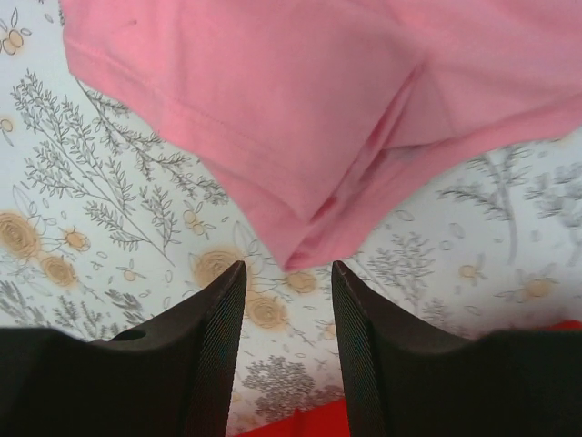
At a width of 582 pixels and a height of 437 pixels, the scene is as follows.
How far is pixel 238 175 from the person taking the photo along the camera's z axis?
0.687 ft

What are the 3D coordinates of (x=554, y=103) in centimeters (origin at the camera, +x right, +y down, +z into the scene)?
(12.7, -5.8, 17.1)

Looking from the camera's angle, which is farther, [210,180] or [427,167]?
[210,180]

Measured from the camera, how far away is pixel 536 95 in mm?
169

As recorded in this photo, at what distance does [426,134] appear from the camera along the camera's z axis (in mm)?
186

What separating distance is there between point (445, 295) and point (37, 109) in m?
0.29

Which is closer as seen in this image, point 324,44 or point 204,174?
point 324,44

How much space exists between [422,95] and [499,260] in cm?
11.1

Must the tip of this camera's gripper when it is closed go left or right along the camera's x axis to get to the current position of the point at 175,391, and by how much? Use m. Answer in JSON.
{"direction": "left", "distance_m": 0.018}

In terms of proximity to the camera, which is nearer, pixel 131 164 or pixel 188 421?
pixel 188 421

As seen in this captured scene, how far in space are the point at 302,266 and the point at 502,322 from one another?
13.5 centimetres

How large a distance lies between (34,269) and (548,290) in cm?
37.5

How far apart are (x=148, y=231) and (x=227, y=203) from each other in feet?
0.22

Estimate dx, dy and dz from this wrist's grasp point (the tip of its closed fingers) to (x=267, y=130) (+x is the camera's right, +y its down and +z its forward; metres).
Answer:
(-0.012, -0.070, 0.050)

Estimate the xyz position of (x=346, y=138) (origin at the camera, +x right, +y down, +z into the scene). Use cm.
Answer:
(3.0, -4.6, 19.6)

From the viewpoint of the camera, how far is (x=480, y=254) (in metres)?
0.21

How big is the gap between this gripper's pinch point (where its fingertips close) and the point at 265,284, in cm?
10.8

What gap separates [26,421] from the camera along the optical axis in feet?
0.11

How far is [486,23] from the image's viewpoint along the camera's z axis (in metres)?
0.17

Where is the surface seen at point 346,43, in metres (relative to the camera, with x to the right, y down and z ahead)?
(0.029, -0.093, 0.184)

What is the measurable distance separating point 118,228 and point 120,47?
0.12 m

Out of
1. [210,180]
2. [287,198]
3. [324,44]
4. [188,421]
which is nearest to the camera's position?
[188,421]

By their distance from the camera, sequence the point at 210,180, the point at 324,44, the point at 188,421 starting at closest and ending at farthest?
the point at 188,421, the point at 324,44, the point at 210,180

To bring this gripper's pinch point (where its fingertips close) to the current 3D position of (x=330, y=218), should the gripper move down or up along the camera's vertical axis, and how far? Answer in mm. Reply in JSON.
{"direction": "up", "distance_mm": 21}

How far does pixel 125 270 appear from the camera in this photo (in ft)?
0.89

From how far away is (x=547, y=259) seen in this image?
0.21 metres

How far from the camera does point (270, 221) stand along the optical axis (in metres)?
0.22
